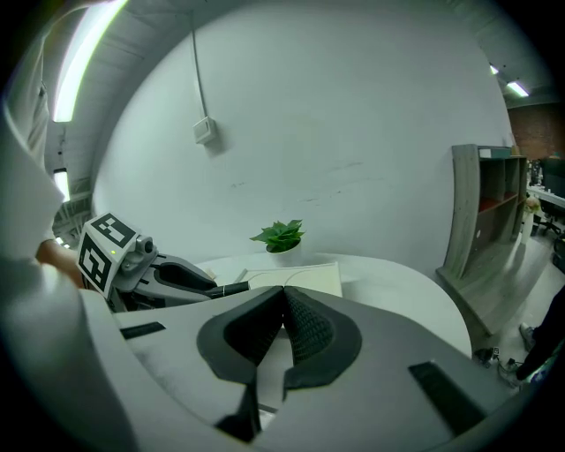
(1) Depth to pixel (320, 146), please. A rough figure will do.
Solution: 419 millimetres
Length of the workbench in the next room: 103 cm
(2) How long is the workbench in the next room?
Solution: 103 cm
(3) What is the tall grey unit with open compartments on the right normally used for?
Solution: Storing or displaying things.
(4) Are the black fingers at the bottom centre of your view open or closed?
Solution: They look nearly closed, with their tips together.
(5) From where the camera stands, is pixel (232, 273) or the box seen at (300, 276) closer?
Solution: the box seen at (300, 276)
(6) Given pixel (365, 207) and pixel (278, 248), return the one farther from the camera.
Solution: pixel (365, 207)
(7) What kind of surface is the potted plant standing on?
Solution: A white table with rounded edges.
